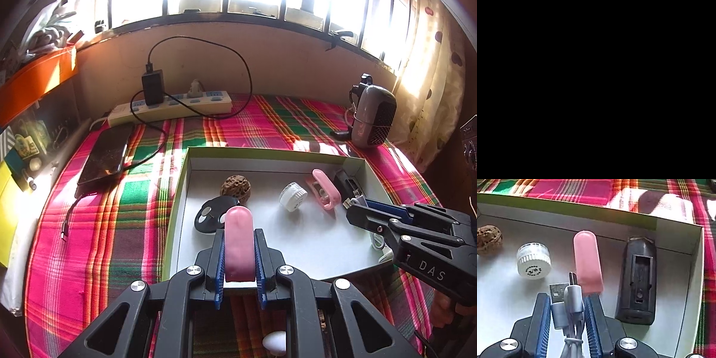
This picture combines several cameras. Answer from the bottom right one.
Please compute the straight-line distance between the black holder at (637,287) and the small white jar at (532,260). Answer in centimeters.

roughly 7.9cm

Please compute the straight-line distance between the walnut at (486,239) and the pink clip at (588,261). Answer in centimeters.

roughly 9.8cm

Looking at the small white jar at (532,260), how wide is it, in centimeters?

Around 2.6cm, I'd say.

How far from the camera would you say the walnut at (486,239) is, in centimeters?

The camera is 20.0cm from the walnut at (486,239).

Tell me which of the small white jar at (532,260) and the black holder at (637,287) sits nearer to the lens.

The black holder sits closer.

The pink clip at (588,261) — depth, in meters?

I'd say 0.162m.

